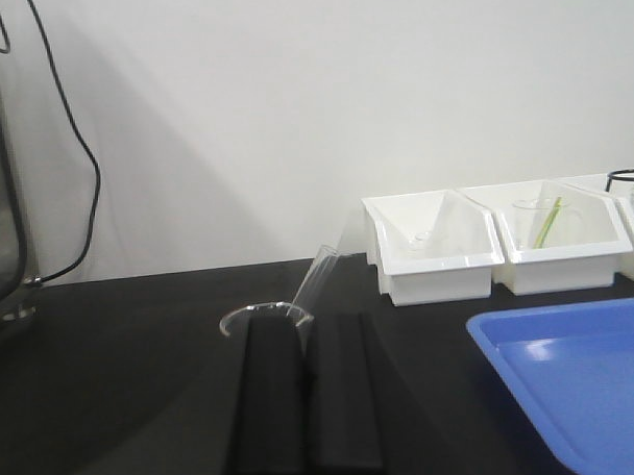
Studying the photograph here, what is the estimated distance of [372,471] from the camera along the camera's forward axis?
0.07 metres

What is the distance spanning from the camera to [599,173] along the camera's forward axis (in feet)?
3.07

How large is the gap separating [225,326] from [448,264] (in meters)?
0.30

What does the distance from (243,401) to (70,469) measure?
0.45m

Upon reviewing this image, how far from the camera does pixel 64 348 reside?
683mm

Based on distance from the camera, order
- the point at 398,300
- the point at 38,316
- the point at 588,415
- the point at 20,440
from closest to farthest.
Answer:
the point at 588,415 < the point at 20,440 < the point at 398,300 < the point at 38,316

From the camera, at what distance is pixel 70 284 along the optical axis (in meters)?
0.95

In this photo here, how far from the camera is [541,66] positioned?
2.902 feet

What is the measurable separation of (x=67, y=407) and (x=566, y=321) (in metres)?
0.53

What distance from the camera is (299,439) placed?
0.08 m

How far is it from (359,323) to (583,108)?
94.3 cm

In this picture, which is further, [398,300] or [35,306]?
[35,306]

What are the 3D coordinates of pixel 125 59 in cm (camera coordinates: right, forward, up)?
(-32.5, 86.8, 30.2)

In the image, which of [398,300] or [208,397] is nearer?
[208,397]

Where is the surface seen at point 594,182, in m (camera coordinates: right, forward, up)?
(0.454, 0.866, 0.090)

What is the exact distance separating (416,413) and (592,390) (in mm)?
471

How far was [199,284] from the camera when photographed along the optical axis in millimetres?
878

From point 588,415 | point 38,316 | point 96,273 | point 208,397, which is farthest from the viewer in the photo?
point 96,273

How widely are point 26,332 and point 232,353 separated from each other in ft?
2.53

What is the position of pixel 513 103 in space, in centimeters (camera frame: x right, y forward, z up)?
(33.7, 89.9, 23.0)

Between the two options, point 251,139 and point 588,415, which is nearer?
point 588,415

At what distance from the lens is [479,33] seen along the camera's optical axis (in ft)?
2.85

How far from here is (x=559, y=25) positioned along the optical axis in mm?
869
